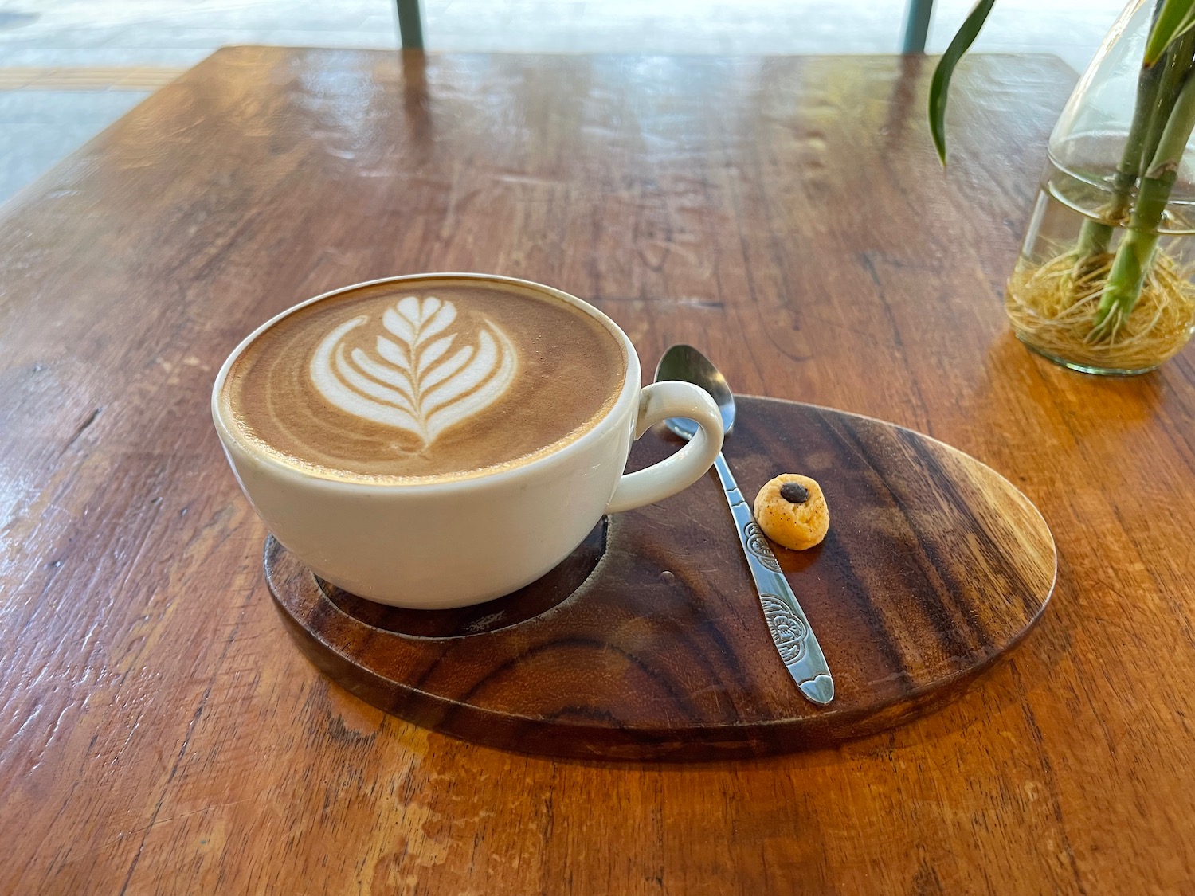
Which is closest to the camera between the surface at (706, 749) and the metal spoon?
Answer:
the surface at (706, 749)
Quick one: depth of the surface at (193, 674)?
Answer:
32.7 centimeters
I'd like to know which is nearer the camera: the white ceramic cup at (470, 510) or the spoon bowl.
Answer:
the white ceramic cup
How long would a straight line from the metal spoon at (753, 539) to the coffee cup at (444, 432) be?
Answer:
8.9 centimeters
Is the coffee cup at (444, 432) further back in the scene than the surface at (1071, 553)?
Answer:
no
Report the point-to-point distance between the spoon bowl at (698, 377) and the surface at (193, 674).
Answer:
17.8 centimeters
